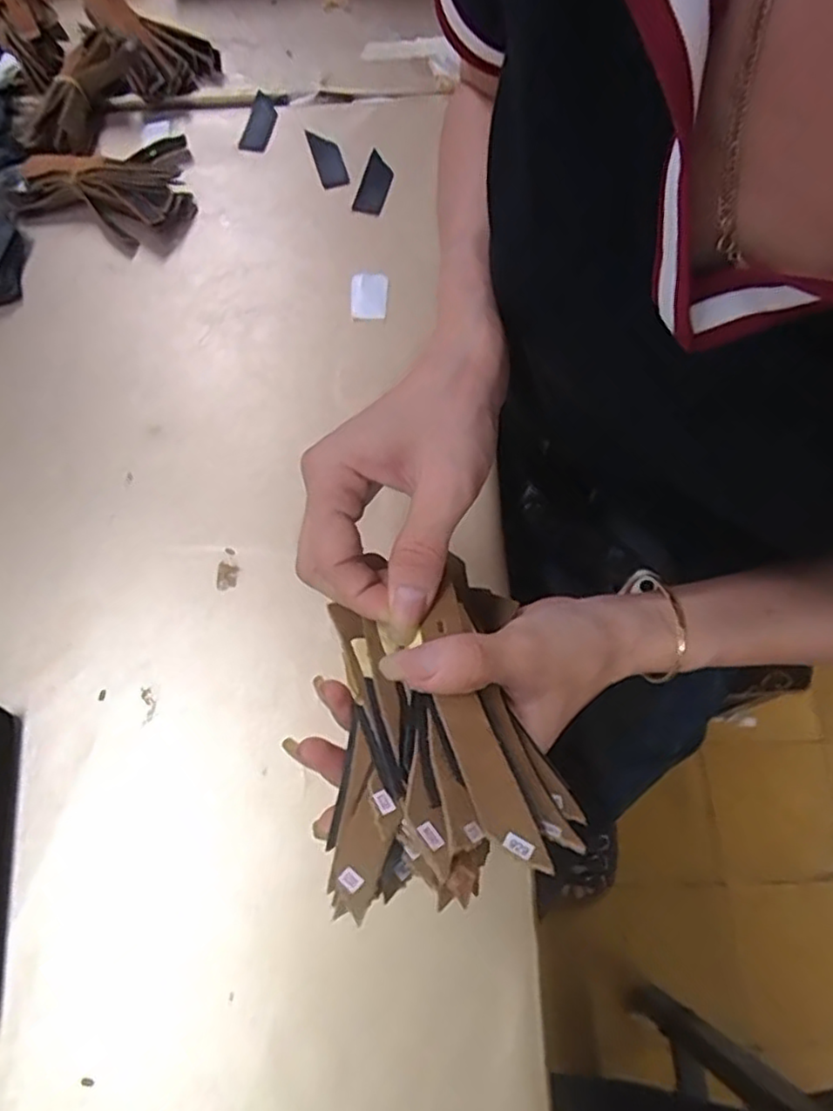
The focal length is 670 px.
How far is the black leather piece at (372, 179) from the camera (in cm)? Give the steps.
Endpoints: (376, 150), (354, 212)
Physical size ~ 5.3 cm
Size in pixels = sqrt((376 - 354)**2 + (212 - 150)**2) = 66 px
Distance = focal length * physical size / size in pixels = 670 * 5.3 / 66 = 53.8 cm
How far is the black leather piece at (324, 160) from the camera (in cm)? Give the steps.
Endpoints: (308, 130), (328, 190)
Physical size ~ 5.2 cm
Size in pixels = sqrt((328 - 308)**2 + (190 - 130)**2) = 63 px
Distance = focal length * physical size / size in pixels = 670 * 5.2 / 63 = 55.3 cm
